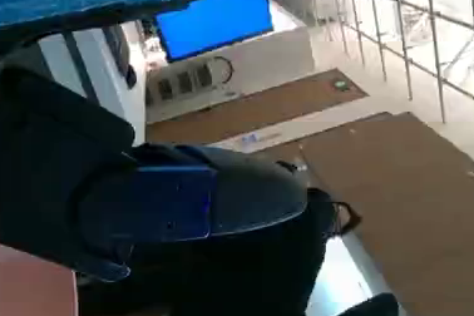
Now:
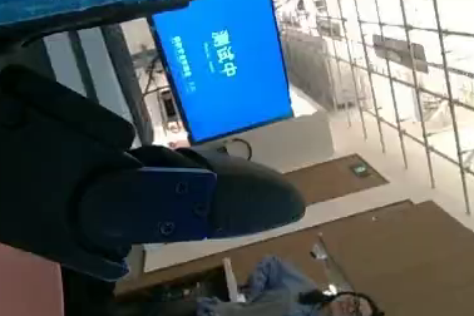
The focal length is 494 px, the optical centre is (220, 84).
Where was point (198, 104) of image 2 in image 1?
[177, 23]
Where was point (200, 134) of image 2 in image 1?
[178, 51]
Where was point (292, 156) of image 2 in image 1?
[274, 72]
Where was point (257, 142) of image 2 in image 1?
[238, 60]
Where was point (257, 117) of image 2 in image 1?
[237, 33]
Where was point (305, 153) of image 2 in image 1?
[286, 69]
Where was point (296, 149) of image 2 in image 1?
[277, 66]
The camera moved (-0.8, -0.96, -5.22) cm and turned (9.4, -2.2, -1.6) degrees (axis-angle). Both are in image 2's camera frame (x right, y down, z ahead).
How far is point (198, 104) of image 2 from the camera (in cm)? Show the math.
In image 1: (177, 23)
Lens distortion: small
Without the rotation = (177, 23) rotated by (-9.4, 2.2, 1.6) degrees = (197, 104)
Parallax in x = 197 − 198 = -1 px, too small to triangulate
Depth ≈ 150.7 cm
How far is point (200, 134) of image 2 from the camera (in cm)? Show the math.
In image 1: (178, 51)
Lens distortion: small
Without the rotation = (178, 51) rotated by (-9.4, 2.2, 1.6) degrees = (197, 131)
Parallax in x = 197 − 200 = -3 px, too small to triangulate
Depth ≈ 153.1 cm
